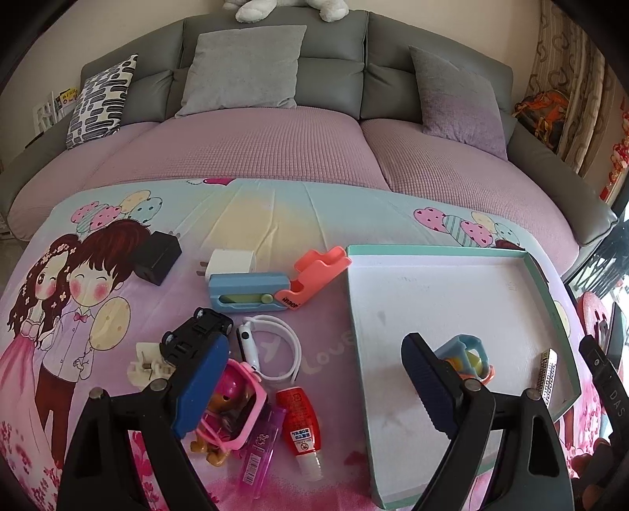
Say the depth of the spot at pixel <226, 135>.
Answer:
About 460 mm
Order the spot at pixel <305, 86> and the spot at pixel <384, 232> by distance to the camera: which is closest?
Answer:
The spot at pixel <384, 232>
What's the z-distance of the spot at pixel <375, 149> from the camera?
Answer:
About 576 mm
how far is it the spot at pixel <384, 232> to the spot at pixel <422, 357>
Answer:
About 222 mm
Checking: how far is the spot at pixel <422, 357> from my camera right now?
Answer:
About 90 mm
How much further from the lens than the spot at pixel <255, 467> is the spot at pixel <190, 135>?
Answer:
About 346 mm
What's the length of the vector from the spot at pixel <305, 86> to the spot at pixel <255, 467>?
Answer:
About 934 mm
